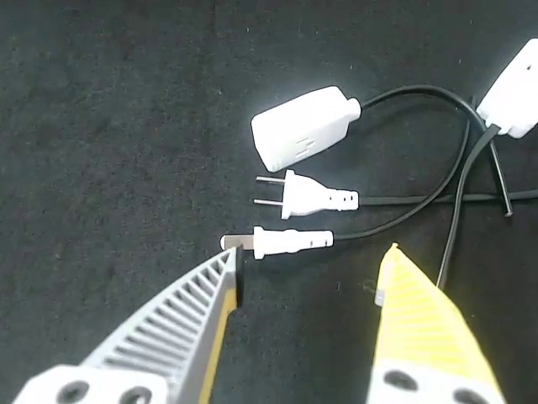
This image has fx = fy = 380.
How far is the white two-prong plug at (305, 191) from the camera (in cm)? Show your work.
Real size ≈ 1.9 cm
Edges: (303, 176), (308, 214)
Size in the image = sqrt((308 - 303)^2 + (214 - 176)^2) = 38 px
Distance from the camera = focal length * real size / size in the image = 380 * 1.9 / 38 = 19.0 cm
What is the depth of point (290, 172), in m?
0.195
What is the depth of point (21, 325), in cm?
18.8
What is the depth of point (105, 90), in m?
0.238
